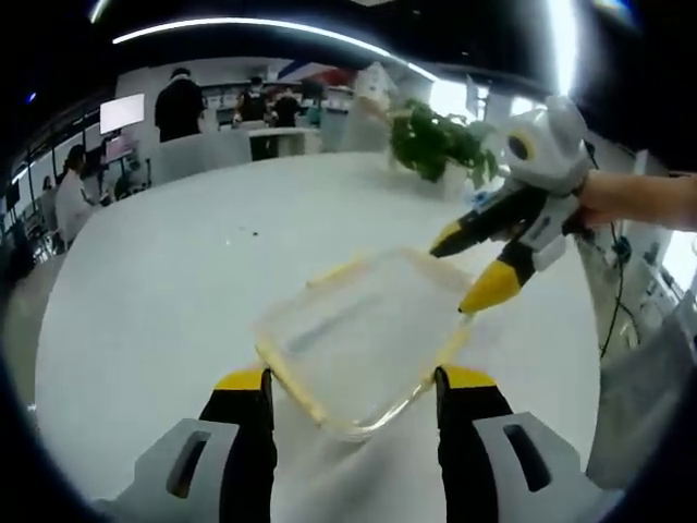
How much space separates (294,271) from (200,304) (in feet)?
0.433

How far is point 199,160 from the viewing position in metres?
0.658

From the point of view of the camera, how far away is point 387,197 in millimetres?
588

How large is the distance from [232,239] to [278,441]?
1.050ft

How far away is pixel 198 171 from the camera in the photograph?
2.202 ft

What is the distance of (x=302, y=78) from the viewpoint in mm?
3255

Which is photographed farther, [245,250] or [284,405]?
[245,250]

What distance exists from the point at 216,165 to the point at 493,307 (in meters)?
0.955

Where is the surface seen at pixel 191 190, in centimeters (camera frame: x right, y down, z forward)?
(-50.1, -22.4, 55.2)

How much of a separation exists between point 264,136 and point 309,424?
10.684 ft

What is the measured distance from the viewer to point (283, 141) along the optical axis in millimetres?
2637

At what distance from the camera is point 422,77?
3.567 meters

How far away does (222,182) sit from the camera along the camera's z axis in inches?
23.91

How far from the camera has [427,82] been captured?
142.31 inches

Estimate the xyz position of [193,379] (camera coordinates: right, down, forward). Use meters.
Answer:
(-0.150, 0.107, 0.155)

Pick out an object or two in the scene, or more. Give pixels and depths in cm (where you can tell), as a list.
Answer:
- container (365, 332)
- plant (436, 142): 55.4 cm
- white table (163, 294): 22.9 cm
- latches (332, 270)

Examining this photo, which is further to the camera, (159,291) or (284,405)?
(159,291)

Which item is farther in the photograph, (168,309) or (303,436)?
(168,309)
